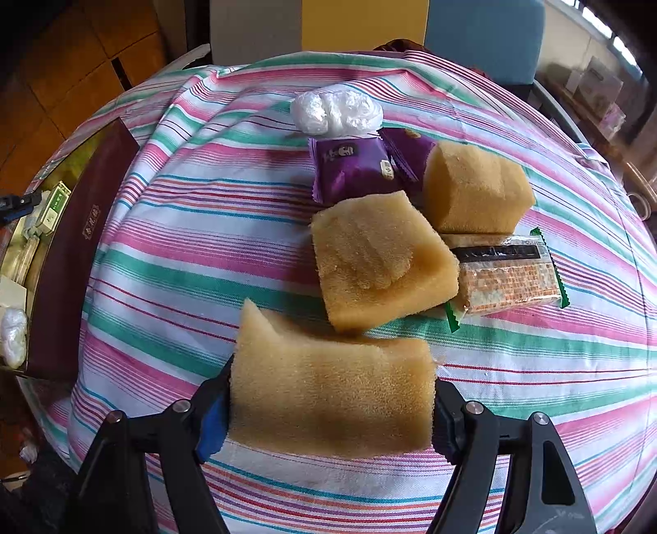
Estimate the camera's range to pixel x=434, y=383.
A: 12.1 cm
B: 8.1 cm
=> B: 8.1 cm
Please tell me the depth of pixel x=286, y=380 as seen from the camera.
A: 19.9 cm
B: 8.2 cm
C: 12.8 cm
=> B: 8.2 cm
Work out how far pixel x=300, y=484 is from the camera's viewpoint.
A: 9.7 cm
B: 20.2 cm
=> A: 9.7 cm
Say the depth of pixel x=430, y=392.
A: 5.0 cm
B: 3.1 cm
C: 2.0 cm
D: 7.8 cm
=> D: 7.8 cm
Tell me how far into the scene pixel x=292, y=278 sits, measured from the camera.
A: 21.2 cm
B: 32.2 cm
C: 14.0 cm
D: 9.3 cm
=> C: 14.0 cm
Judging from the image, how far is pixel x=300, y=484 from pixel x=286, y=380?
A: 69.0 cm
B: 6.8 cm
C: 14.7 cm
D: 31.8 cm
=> B: 6.8 cm
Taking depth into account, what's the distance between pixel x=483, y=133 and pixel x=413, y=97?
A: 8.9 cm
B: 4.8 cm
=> A: 8.9 cm
